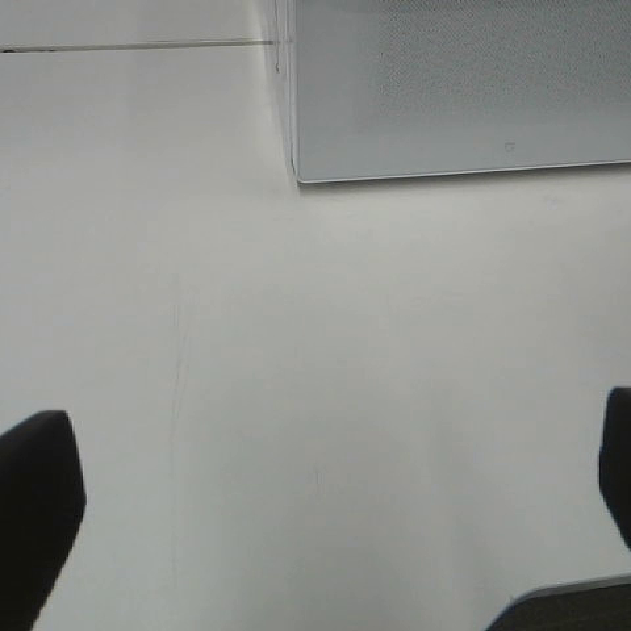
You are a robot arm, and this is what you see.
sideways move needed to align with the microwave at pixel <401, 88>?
Right: 4.6 centimeters.
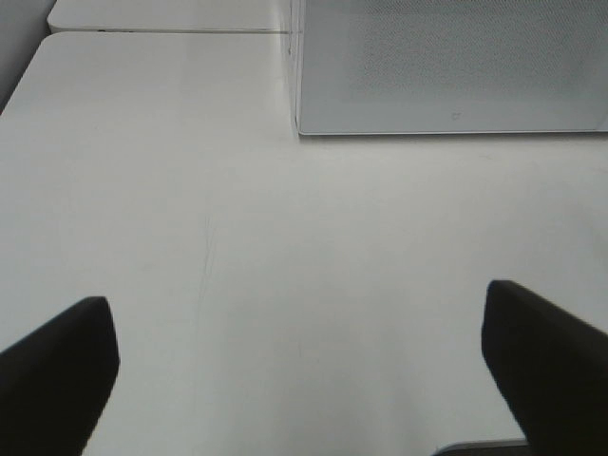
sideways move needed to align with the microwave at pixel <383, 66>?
Right: 8.9 centimeters.
